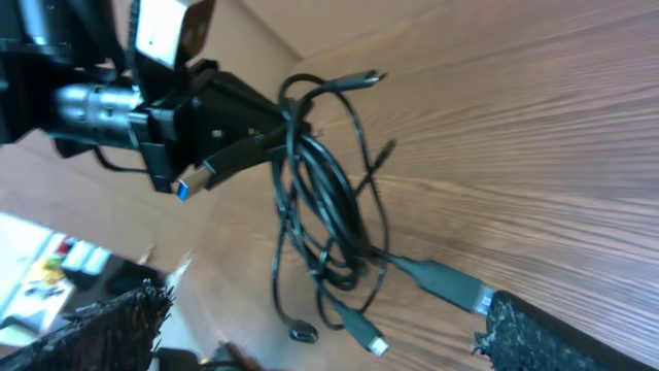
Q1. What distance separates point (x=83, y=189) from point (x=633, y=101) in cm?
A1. Approx. 104.9 cm

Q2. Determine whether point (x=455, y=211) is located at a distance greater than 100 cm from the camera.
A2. No

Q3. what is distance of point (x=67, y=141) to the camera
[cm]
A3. Approx. 26.1 cm

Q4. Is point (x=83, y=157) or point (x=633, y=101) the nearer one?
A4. Point (x=633, y=101)

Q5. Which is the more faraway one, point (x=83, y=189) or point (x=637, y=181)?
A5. Point (x=83, y=189)

